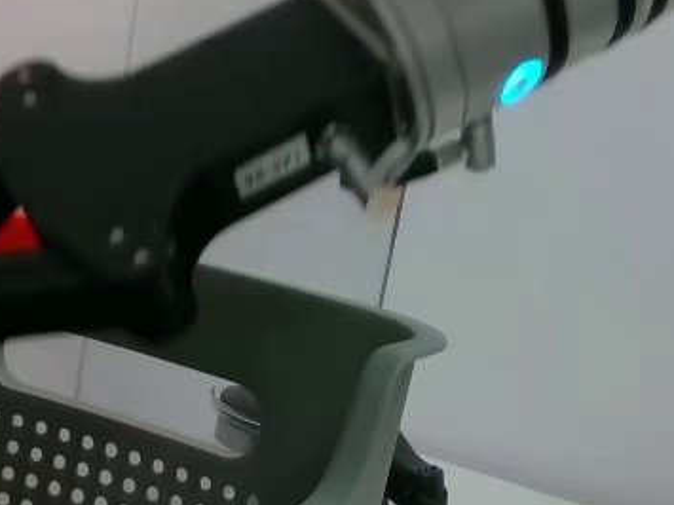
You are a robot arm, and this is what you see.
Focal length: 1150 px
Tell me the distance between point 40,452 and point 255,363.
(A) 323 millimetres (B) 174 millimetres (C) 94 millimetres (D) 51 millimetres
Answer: (C) 94 millimetres
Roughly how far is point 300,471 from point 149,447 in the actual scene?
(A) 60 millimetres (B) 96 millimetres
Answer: (A) 60 millimetres
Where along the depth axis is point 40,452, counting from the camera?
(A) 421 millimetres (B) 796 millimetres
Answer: (A) 421 millimetres
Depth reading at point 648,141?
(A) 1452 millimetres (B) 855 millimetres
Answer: (B) 855 millimetres
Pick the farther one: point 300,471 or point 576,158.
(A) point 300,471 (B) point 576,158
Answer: (B) point 576,158
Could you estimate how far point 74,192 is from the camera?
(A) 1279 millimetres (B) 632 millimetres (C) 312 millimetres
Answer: (C) 312 millimetres
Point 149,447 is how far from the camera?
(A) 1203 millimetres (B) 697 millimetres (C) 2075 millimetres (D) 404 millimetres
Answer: (D) 404 millimetres
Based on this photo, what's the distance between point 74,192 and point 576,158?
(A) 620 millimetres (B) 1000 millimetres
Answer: (A) 620 millimetres
